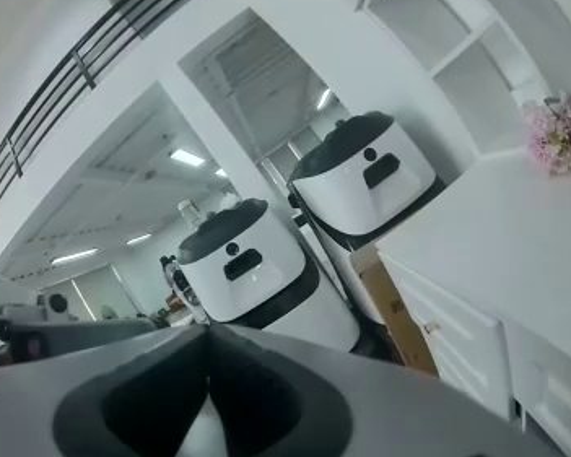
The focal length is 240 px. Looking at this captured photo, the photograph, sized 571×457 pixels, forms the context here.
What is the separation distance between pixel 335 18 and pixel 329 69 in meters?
0.451

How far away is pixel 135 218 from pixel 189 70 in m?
4.097

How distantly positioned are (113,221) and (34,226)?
7.179ft

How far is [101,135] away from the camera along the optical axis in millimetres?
1687

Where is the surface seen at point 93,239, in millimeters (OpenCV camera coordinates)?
(-3977, 324, 4142)

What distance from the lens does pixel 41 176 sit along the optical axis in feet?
5.520

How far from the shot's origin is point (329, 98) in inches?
224.75

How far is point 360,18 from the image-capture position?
88.2cm

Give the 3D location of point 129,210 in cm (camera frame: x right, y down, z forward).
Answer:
(-307.7, -32.5, 421.9)

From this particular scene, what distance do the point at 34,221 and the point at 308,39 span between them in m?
3.367

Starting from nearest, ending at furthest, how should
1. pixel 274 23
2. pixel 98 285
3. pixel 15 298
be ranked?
pixel 15 298 → pixel 274 23 → pixel 98 285

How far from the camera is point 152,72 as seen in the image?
5.274ft

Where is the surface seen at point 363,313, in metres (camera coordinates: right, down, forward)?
(0.398, 0.417, 1.247)

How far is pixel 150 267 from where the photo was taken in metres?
5.919

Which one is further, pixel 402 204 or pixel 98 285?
pixel 98 285

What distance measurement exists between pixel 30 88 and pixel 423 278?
13.162 feet

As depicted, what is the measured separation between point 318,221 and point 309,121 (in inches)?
212.81

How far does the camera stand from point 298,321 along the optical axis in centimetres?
102.6

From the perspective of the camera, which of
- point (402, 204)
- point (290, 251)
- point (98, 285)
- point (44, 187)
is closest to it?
point (402, 204)

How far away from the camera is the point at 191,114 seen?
5.518ft

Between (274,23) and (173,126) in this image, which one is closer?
(274,23)

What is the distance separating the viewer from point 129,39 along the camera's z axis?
68.36 inches

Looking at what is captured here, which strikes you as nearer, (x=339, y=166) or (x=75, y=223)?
(x=339, y=166)
